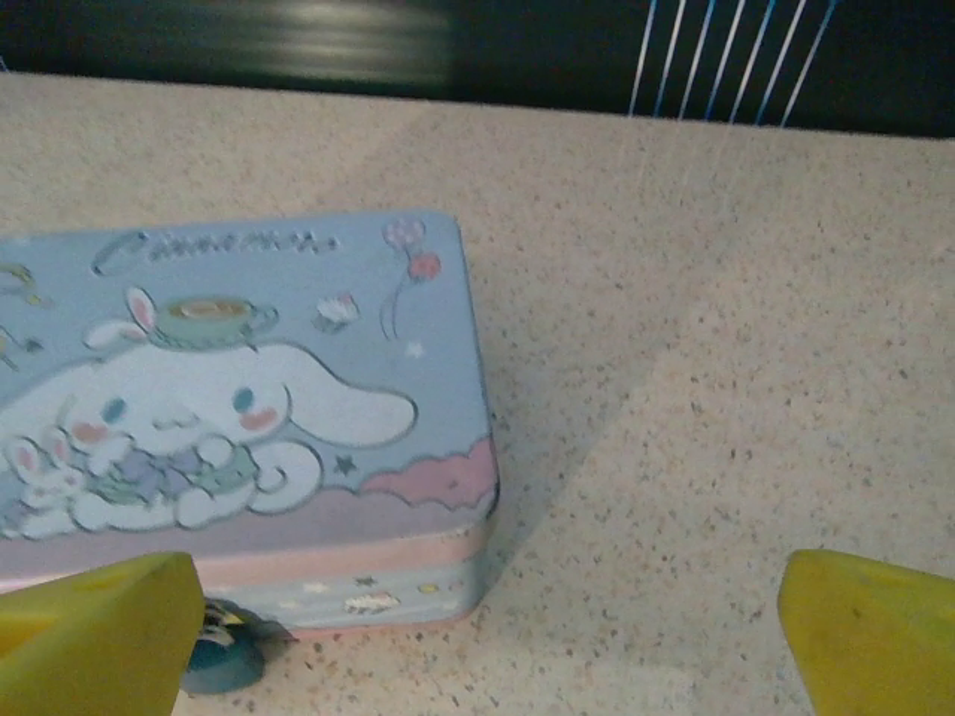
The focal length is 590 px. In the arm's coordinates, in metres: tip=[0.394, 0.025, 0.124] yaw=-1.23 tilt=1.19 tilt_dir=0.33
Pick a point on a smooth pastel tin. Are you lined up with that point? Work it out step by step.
Smooth pastel tin: pixel (249, 396)
Spot straight below the gripper: below the image
Offset right in the image ~ -0.064 m
Offset up in the image ~ 0.064 m
Image right, in the arm's axes = (cos(yaw), sin(yaw)) = (cos(-1.23), sin(-1.23)) = (0.334, -0.942)
Image up, in the arm's axes = (-sin(yaw), cos(yaw)) = (0.942, 0.334)
Move = offset right * image right + offset up * image up = -0.064 * (0.334, -0.942) + 0.064 * (0.942, 0.334) = (0.039, 0.082) m
Goal = tip + move = (0.394, 0.025) + (0.039, 0.082) = (0.433, 0.107) m
Length of the move = sqrt(0.039**2 + 0.082**2) = 0.091 m
Lined up (within 0.02 m)? 0.091 >= 0.02, so no
